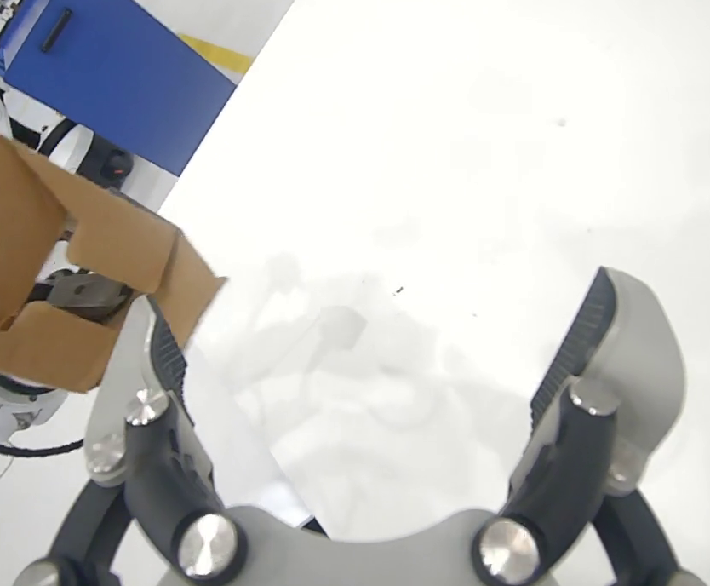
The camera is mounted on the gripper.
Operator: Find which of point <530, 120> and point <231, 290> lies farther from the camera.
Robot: point <231, 290>
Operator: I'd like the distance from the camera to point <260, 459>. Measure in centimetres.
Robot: 45.1
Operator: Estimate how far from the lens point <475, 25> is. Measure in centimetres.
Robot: 42.5
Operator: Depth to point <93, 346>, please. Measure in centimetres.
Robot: 17.4
